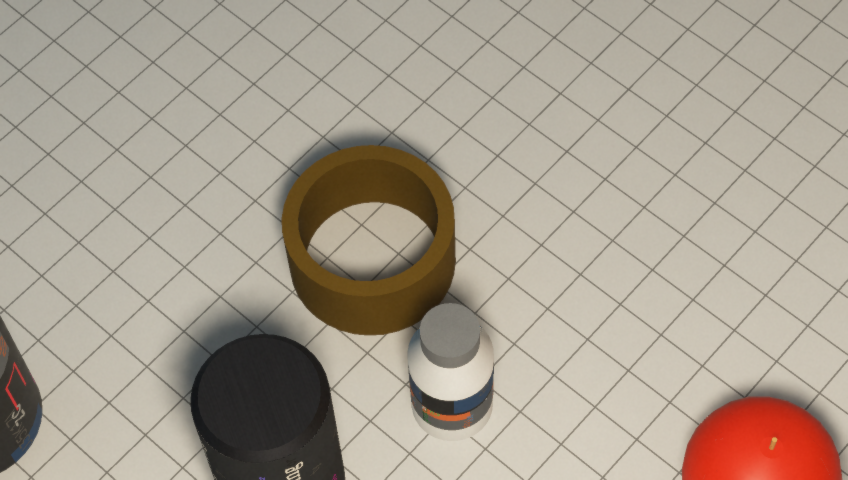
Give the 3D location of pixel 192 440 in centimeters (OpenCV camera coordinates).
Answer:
(-12.4, 10.8, 96.7)

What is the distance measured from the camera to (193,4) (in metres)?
1.106

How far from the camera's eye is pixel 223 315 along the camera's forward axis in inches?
39.46

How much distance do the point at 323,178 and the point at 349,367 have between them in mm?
105

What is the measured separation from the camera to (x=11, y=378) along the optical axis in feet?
2.981

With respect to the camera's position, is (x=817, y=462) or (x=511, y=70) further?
(x=511, y=70)

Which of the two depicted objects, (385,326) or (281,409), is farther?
(385,326)

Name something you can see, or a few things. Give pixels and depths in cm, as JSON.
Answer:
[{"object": "bottle", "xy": [451, 373], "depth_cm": 90.0}]

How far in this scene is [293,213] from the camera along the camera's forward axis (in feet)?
3.206

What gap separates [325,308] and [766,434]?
0.817 feet

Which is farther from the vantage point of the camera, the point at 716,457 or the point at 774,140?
the point at 774,140

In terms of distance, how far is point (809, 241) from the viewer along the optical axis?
1.015 meters

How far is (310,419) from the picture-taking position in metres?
0.839

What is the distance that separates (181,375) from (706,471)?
29.2 cm

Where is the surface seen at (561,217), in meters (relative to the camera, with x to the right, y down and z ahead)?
(0.079, -0.013, 1.027)

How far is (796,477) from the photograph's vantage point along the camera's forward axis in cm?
87.3

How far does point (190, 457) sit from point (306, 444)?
144mm

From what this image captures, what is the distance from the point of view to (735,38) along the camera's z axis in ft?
3.552
